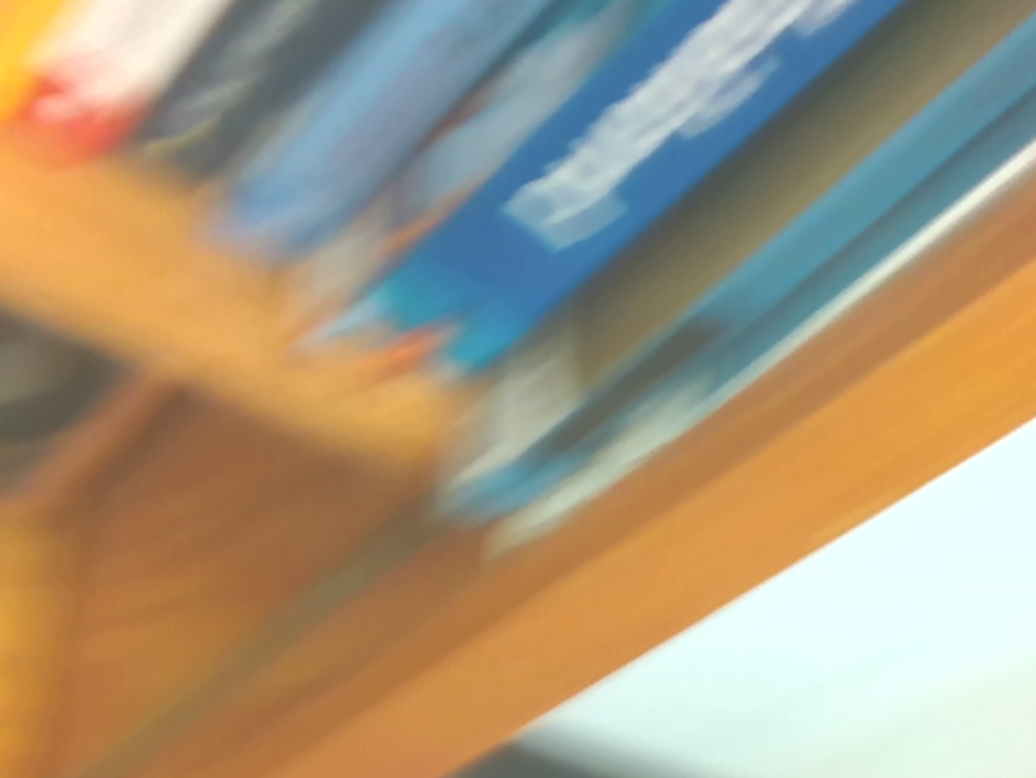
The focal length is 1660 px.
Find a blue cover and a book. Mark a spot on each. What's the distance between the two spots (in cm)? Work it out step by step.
Blue cover: at (729, 48), depth ~ 32.2 cm
Book: at (443, 31), depth ~ 33.8 cm
Offset in the image plane ~ 5.8 cm
Depth offset = 33.8 - 32.2 = 1.6 cm
Straight-line distance = sqrt(offset in the image plane**2 + depth offset**2) = sqrt(5.8**2 + 1.6**2) = 6.0 cm
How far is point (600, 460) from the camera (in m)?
0.390
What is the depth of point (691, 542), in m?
0.377
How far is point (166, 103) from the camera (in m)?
0.352
